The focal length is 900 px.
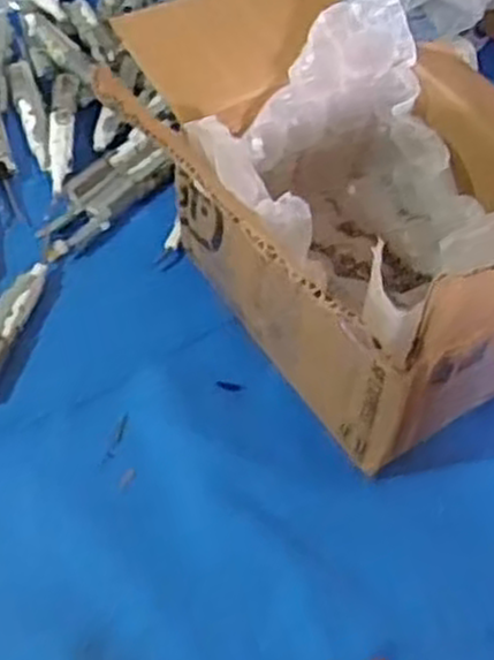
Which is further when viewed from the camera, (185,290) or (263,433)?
(185,290)

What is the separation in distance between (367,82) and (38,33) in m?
0.256

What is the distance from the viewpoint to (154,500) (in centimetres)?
46.9

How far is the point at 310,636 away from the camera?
0.432 m

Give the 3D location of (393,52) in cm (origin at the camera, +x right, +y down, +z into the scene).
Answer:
(8.8, -16.7, 52.6)

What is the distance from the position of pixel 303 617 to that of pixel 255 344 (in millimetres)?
152

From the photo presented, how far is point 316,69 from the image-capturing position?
0.510 m

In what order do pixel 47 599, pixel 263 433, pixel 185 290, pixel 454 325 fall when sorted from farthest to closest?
pixel 185 290
pixel 263 433
pixel 47 599
pixel 454 325

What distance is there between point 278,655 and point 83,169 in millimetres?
325

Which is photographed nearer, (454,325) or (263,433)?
(454,325)

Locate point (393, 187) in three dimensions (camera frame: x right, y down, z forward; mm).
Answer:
(93, -91, 563)

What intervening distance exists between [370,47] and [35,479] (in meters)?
0.306

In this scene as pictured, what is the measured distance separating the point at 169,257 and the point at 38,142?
132 mm

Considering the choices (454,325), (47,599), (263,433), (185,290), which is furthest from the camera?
(185,290)

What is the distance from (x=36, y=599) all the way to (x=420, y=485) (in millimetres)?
196

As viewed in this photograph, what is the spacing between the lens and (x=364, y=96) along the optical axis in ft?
1.758

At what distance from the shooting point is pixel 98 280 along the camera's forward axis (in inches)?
21.74

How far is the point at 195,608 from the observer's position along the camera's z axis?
17.32 inches

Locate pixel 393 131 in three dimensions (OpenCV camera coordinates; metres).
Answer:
(0.091, -0.123, 0.546)

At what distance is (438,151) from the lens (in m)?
0.511

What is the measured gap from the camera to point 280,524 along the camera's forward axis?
0.461m

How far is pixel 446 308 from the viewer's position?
14.28 inches

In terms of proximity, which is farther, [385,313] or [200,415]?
[200,415]
